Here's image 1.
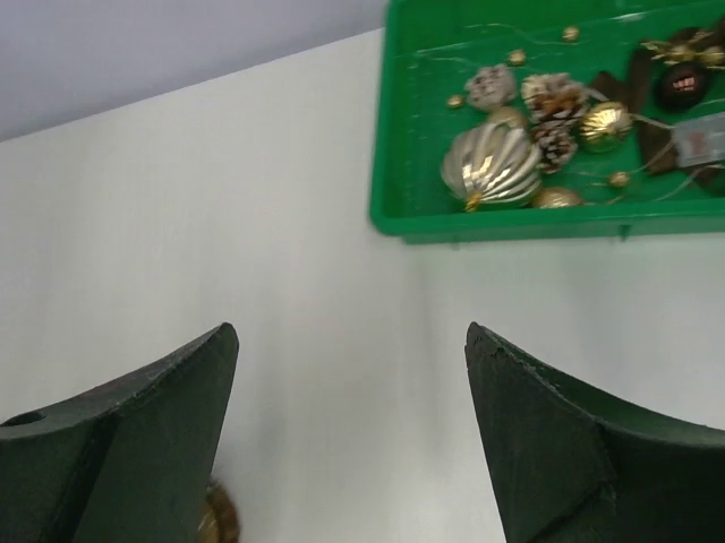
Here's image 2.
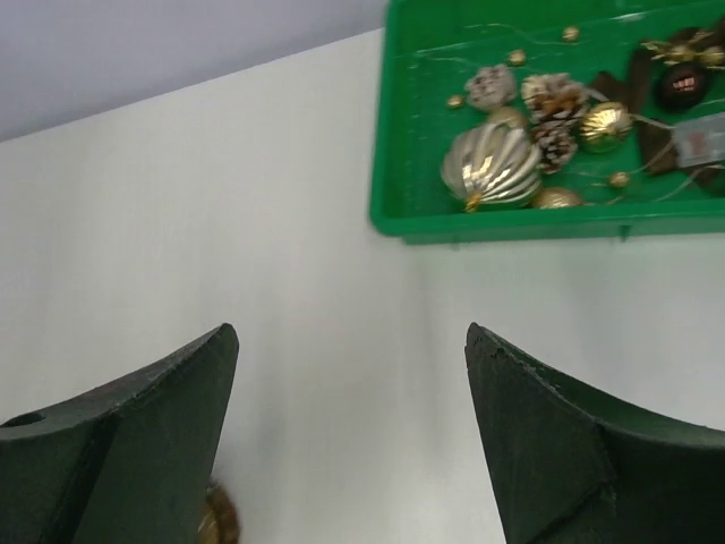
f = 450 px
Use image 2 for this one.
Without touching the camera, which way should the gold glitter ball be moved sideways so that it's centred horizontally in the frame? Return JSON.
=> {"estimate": "left"}
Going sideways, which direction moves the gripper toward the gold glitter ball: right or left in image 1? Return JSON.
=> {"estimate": "right"}
